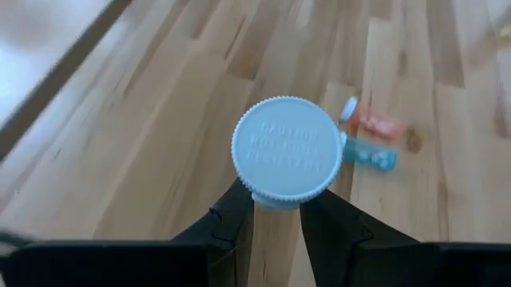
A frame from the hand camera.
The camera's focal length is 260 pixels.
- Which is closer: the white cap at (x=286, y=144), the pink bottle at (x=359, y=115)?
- Going with the white cap.
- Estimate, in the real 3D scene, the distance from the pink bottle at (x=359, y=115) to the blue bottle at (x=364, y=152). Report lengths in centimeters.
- Best guess: 5.4 centimeters.
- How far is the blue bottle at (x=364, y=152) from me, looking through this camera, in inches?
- The blue bottle at (x=364, y=152) sits about 10.5 inches away.
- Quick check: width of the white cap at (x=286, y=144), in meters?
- I'd estimate 0.031 meters.
